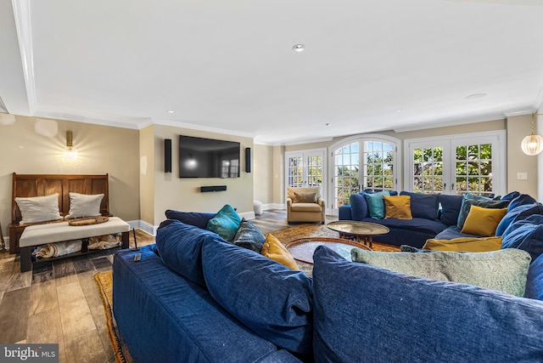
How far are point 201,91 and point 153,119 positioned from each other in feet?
6.35

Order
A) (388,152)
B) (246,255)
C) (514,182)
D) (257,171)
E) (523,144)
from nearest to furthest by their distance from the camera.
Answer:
(246,255) < (523,144) < (514,182) < (388,152) < (257,171)

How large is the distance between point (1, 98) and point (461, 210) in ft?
20.8

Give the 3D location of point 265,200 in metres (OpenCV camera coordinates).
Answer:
(-0.21, 0.62, 8.18)

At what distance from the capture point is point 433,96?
341cm

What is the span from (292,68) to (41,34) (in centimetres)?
210

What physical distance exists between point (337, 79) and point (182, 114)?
9.12ft

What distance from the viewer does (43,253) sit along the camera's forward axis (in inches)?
126

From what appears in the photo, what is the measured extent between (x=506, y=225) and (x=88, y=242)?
4962 mm

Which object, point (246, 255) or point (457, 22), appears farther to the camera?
point (457, 22)

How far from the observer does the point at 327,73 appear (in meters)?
2.66

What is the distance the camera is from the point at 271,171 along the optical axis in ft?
27.4

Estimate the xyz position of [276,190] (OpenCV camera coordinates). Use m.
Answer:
(0.16, 0.29, 8.31)

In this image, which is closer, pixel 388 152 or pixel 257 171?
pixel 388 152

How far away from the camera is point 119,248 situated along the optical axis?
3.82 meters

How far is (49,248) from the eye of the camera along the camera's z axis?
324 cm

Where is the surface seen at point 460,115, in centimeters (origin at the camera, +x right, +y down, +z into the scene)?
(345, -121, 449)

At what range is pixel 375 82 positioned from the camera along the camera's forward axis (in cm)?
291

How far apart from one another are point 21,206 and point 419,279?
5.11 m

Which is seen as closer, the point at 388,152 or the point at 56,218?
the point at 56,218

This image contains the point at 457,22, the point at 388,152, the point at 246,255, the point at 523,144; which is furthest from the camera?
the point at 388,152

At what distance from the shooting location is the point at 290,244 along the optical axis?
2.57 meters

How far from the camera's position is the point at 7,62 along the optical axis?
220cm
